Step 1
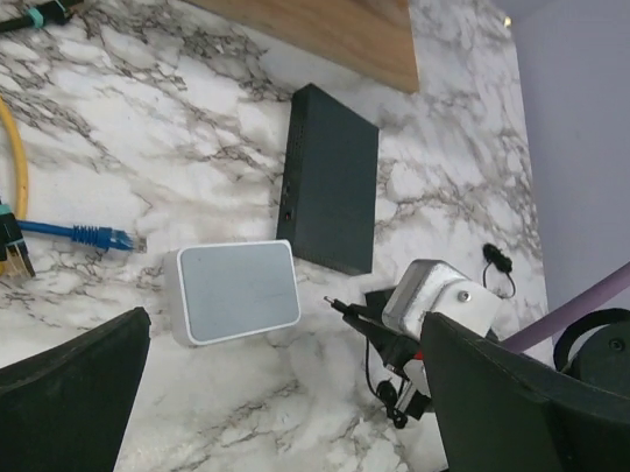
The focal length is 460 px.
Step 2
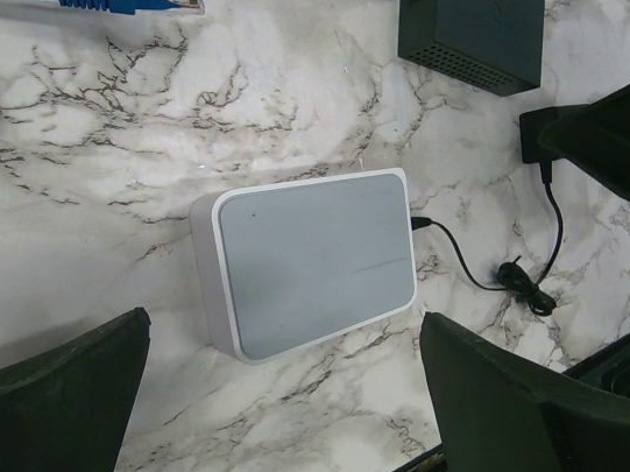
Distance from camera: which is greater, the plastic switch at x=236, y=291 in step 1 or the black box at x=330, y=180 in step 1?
black box
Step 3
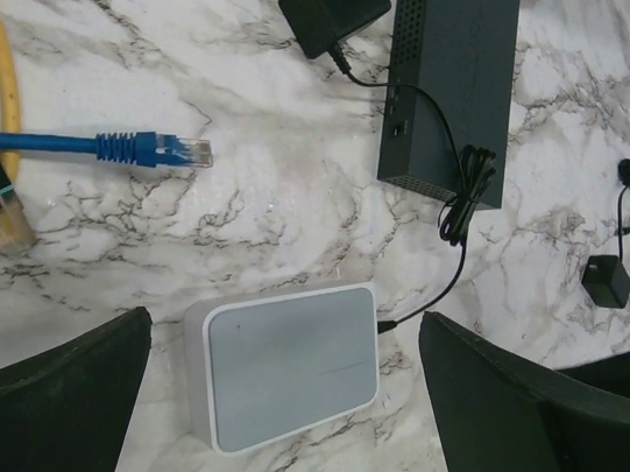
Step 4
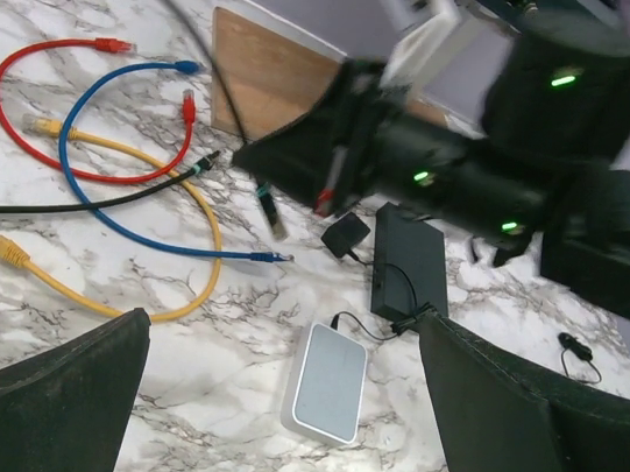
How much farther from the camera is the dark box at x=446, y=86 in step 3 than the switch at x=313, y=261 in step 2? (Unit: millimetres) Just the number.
89
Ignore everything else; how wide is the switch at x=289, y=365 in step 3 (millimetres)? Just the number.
71
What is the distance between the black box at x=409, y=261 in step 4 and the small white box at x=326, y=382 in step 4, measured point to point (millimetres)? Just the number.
210
